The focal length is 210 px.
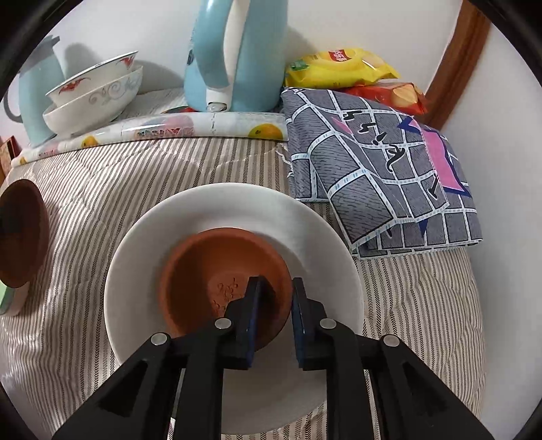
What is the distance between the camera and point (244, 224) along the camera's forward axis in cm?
12.0

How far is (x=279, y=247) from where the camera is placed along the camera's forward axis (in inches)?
4.77

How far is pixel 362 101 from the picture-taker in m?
0.187

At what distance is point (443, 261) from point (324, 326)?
0.705 feet

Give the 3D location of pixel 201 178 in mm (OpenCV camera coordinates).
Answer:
(-72, -50, 188)

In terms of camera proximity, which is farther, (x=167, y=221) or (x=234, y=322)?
(x=167, y=221)

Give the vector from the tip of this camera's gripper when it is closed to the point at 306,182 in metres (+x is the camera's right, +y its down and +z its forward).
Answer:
(0.026, -0.078, 0.048)

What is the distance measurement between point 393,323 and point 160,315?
0.568 ft

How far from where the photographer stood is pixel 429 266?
181mm

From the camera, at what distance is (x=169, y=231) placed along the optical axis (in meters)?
0.101

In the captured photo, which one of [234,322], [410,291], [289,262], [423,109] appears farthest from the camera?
[423,109]

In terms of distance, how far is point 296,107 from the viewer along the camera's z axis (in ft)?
0.561

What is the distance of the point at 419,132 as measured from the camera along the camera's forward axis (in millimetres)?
187

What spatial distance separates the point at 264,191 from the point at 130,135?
0.692 feet

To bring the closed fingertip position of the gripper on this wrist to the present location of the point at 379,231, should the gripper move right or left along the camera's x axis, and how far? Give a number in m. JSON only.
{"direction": "right", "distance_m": 0.066}

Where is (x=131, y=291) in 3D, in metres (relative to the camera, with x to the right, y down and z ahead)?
(-0.070, 0.030, 0.080)

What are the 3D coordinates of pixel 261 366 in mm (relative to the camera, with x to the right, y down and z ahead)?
(-8, 80, 104)

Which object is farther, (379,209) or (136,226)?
(379,209)

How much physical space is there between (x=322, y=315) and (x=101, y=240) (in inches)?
7.24

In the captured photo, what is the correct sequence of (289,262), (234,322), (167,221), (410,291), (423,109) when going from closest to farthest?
(234,322), (167,221), (289,262), (410,291), (423,109)

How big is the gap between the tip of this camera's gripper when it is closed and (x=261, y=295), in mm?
26

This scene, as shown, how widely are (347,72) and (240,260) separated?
0.968 feet

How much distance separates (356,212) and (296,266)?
5.4cm

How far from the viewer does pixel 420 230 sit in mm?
188

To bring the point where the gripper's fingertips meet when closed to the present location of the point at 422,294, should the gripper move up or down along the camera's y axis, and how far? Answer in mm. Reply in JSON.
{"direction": "down", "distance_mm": 27}

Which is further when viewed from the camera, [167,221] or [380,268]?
[380,268]

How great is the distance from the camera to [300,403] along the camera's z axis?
68 mm
